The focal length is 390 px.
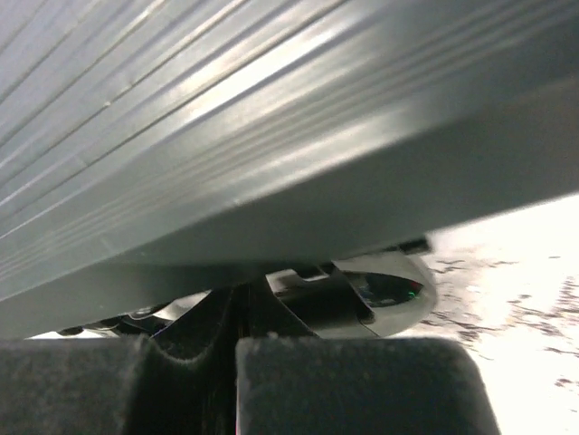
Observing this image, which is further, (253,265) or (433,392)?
(253,265)

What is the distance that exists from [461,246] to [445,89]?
108mm

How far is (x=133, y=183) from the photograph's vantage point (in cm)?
4.8

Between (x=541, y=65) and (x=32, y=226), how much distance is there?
69 millimetres

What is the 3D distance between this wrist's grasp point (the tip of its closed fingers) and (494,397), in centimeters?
9.9

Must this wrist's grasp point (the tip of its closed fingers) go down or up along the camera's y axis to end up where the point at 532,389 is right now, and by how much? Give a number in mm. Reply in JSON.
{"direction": "down", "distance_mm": 38}

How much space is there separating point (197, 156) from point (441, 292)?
11.9 cm

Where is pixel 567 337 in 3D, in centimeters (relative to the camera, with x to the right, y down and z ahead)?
(8.7, 3.8, 12.8)

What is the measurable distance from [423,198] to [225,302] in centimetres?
6.8

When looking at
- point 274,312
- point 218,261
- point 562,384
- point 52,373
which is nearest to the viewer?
point 52,373

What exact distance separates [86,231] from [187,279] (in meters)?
0.016

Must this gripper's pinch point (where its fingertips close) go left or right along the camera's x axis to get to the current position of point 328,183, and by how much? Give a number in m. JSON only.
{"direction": "right", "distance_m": 0.020}

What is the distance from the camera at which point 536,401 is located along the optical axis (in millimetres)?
138

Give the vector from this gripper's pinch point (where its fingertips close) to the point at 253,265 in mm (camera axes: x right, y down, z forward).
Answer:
(11, -13, -93)

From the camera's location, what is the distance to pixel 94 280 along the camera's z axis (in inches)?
2.42

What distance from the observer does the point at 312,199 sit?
0.144 ft

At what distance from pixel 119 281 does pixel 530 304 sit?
0.410 ft

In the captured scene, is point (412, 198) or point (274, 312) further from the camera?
point (274, 312)

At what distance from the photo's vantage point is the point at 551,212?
4.70 inches

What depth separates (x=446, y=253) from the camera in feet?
0.441

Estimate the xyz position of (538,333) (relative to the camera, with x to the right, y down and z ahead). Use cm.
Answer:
(8.0, 3.7, 13.1)

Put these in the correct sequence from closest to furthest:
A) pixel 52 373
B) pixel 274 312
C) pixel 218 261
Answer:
pixel 52 373
pixel 218 261
pixel 274 312

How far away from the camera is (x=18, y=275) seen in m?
0.066

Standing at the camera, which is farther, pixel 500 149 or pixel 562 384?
pixel 562 384

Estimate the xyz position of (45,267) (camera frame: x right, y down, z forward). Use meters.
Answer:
(-0.040, 0.008, 0.062)

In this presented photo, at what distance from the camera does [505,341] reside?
13.6 cm

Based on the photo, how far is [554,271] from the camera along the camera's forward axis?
0.124m
